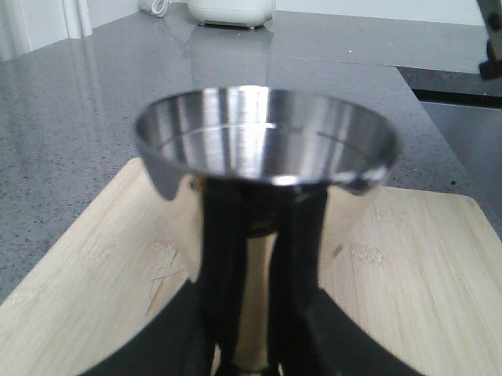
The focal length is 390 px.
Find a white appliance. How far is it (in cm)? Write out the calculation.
Pixel: (246, 13)
Edges: (191, 14), (273, 14)
Apparent size = 273 − 191 = 82 px
Actual size ≈ 19.4 cm
Distance = focal length × actual size ÷ apparent size = 390 × 19.4 ÷ 82 = 92.3 cm
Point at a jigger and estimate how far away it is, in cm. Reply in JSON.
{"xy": [234, 207], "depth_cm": 6.9}
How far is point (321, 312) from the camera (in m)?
0.083
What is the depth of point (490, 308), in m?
0.207
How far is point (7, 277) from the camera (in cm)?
22.9
